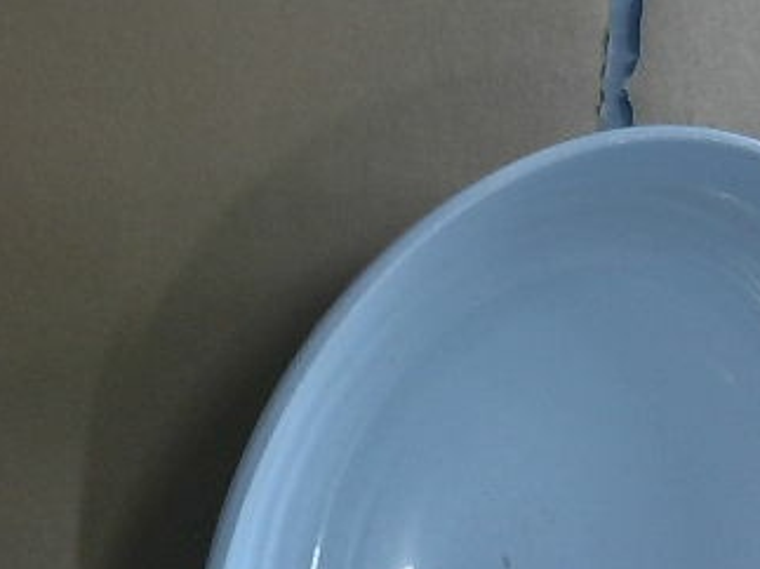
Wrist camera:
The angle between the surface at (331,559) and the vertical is 72 degrees.
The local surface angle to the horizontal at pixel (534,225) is 38 degrees.
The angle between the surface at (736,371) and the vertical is 85 degrees.
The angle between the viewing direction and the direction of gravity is 28 degrees.
